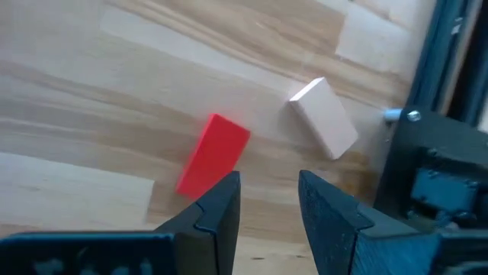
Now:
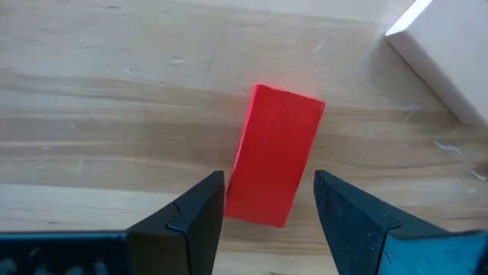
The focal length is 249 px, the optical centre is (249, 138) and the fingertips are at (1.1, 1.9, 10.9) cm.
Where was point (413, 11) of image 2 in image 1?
[303, 91]
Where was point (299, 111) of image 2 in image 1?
[236, 135]
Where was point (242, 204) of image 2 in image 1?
[190, 186]
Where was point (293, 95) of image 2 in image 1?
[234, 125]
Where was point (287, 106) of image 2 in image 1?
[230, 131]
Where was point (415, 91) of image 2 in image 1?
[301, 134]
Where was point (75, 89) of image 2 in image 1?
[87, 93]
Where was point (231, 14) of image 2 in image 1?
[203, 69]
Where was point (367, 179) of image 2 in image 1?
[270, 184]
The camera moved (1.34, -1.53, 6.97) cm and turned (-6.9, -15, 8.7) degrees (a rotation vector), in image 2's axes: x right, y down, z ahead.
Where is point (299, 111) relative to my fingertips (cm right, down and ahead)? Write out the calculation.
Same point in image 1: (236, 135)
Lens distortion: small, but the shift is too small to rely on once the turn is undone
Estimated depth ≈ 10.2 cm
Right of the camera = (x - centre x) · depth / focal length = (299 - 249) · 10.2 / 249 = 2.0 cm
Down from the camera = (y - centre y) · depth / focal length = (111 - 138) · 10.2 / 249 = -1.1 cm
Offset = (right, down, depth) - fingertips = (2.0, -1.1, 10.2) - (1.1, 1.9, 10.9) = (0.9, -3.0, -0.7) cm
Is that point where the fingertips would close? no
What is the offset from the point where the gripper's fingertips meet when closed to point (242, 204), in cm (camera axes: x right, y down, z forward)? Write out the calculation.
Same point in image 1: (190, 186)
Lens distortion: small
Corrected for the turn = (190, 186) rotated by (6.9, 15, -8.7) degrees = (262, 158)
Parallax in y = 158 - 204 = -46 px
Pixels from centre = 158 - 138 = 20 px
Depth = (focal length · move down - pixels from centre · move ahead) / parallax = (249 · (-1.53) - 20 · 6.97) / (-46) = (-380.97 - 139.4) / (-46) = -520.37 / (-46) = 11.3 cm
Right of the camera = (x - centre x) · depth / focal length = (242 - 249) · 11.3 / 249 = -0.3 cm
Down from the camera = (y - centre y) · depth / focal length = (204 - 138) · 11.3 / 249 = 3.0 cm
Offset = (right, down, depth) - fingertips = (-0.3, 3.0, 11.3) - (1.1, 1.9, 10.9) = (-1.4, 1.1, 0.4) cm
Is that point where the fingertips would close? maybe
